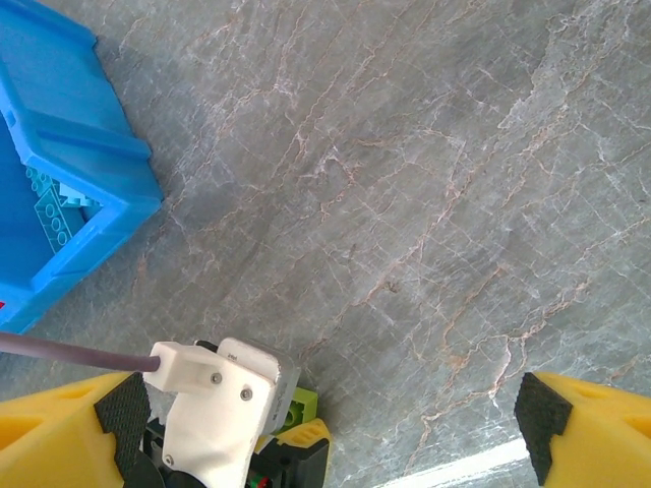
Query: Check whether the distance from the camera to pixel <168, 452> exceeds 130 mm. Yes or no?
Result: yes
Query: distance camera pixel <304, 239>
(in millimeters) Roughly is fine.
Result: 299
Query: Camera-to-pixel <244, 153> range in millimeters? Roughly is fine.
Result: 319
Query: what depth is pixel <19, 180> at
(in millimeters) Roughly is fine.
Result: 392
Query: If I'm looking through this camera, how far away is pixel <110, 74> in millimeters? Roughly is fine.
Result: 381
